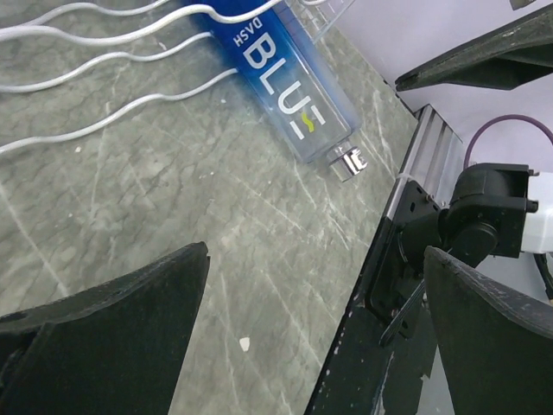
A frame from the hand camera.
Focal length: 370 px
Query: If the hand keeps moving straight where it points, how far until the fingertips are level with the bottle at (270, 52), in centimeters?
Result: Approx. 22.9 cm.
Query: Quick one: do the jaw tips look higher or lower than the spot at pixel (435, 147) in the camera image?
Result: The jaw tips are lower in the camera image.
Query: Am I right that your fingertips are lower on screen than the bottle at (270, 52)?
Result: Yes.
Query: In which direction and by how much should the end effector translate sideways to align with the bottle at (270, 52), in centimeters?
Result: Probably 4.8 cm to the left.
